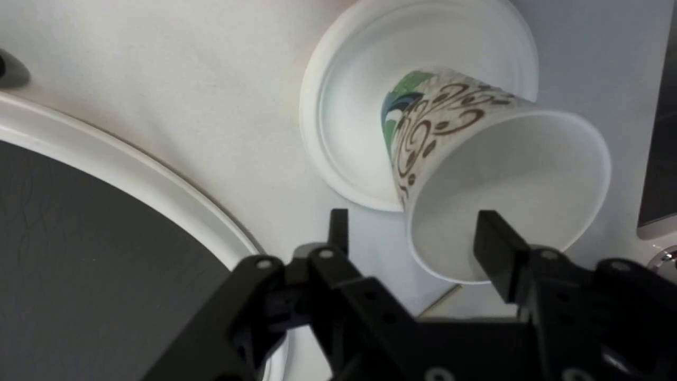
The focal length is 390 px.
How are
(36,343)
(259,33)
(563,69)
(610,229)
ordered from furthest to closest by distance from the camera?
1. (610,229)
2. (36,343)
3. (563,69)
4. (259,33)

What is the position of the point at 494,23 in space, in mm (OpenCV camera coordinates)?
(92, -100, 232)

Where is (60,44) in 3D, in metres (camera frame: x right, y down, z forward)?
(-0.149, -0.079, 0.207)

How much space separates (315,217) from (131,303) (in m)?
0.148

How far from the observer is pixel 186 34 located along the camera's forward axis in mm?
213

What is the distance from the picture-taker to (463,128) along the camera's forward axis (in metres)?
0.146

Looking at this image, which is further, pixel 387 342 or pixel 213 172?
pixel 213 172

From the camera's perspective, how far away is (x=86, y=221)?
0.242 meters

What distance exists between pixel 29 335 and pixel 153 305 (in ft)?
0.319

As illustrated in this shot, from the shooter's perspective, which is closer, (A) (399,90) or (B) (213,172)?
(A) (399,90)

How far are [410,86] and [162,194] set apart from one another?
158 millimetres

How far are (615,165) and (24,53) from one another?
40.0 cm

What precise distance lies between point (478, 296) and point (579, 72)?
210mm

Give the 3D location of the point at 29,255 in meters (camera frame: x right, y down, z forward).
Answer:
(-0.202, 0.041, 0.252)

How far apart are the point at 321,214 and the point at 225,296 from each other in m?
0.192

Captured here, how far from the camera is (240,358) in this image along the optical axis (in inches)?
3.35

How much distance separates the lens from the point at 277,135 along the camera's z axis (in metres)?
0.253

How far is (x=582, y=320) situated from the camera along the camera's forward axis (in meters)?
0.087

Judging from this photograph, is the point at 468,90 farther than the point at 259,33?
No

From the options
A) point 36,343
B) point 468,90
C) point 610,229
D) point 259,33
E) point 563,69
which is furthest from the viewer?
point 610,229

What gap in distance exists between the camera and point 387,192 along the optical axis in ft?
0.920

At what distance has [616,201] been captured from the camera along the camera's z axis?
32.6cm

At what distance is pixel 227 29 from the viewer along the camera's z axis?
0.214 metres
